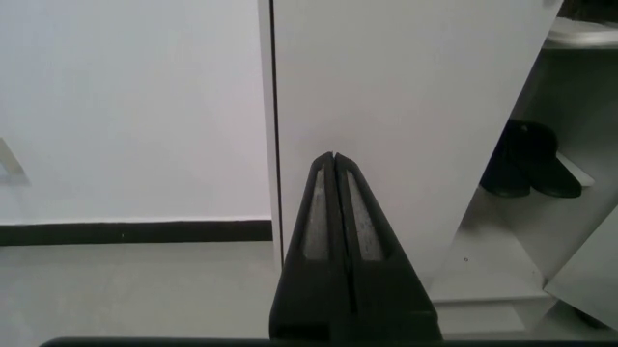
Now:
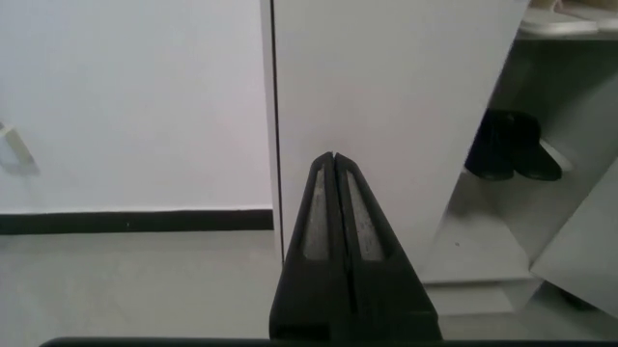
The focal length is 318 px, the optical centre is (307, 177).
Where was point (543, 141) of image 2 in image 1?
[560, 154]
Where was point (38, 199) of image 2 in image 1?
[29, 209]
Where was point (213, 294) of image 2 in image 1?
[211, 310]
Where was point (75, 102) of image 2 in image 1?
[66, 111]
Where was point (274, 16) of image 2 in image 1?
[274, 26]
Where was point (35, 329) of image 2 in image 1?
out of view
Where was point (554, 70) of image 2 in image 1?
[572, 79]
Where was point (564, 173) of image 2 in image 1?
[583, 189]
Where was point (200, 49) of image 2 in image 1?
[196, 56]
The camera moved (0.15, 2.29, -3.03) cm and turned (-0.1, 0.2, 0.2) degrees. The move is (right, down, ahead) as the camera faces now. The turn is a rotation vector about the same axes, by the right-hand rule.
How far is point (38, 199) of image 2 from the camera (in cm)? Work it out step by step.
Same point in image 1: (29, 209)
Lens distortion: small
Without the rotation = (29, 209) rotated by (0.1, -0.2, -0.2) degrees = (27, 210)
Parallax in x = 27 - 38 = -11 px
Pixels from centre = 27 - 307 = -280 px
Depth = (focal length × move right - pixels from centre × move ahead) / parallax = (318 × 0.15 - (-280) × (-3.03)) / (-11) = (47.7 - 848.4) / (-11) = -800.7 / (-11) = 72.8 cm
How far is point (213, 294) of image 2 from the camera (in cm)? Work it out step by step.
Same point in image 1: (211, 310)
Lens distortion: small
Without the rotation = (211, 310) rotated by (0.1, -0.2, -0.2) degrees = (210, 310)
Parallax in y = 310 - 294 = 16 px
Pixels from centre = 310 - 177 = 133 px
Depth = (focal length × move down - pixels from centre × move ahead) / parallax = (318 × 2.29 - 133 × (-3.03)) / 16 = (728.22 - (-402.99)) / 16 = 1131.21 / 16 = 70.7 cm
